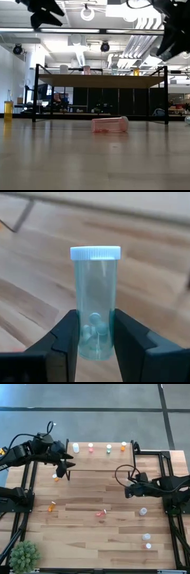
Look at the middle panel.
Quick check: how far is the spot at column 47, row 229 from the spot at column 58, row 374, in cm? about 38.7 cm
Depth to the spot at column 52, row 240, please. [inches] about 14.6 in
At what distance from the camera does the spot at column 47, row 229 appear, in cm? about 38.6 cm
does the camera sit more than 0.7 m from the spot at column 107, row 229 no
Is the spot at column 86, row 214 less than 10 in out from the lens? no
